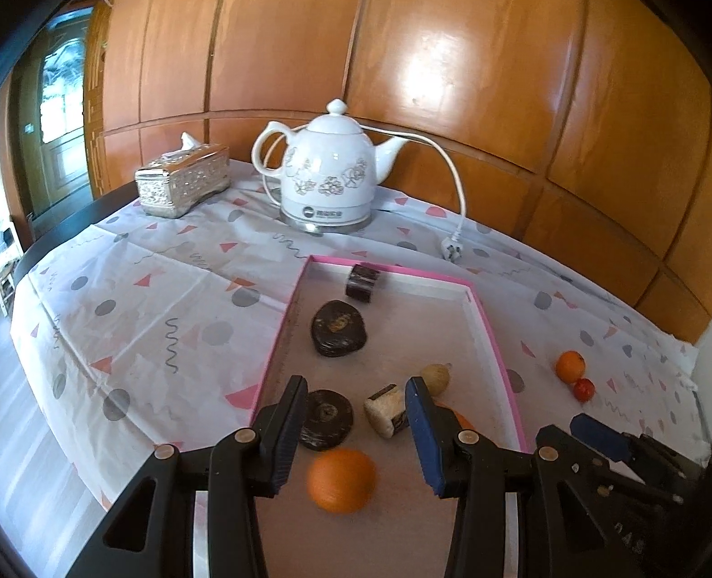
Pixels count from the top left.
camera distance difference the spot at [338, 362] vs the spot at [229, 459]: 16.4 centimeters
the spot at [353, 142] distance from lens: 34.8 centimeters
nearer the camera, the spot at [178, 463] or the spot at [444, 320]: the spot at [178, 463]
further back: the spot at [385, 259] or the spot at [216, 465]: the spot at [385, 259]
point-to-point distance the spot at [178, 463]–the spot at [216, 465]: 1.5 centimeters
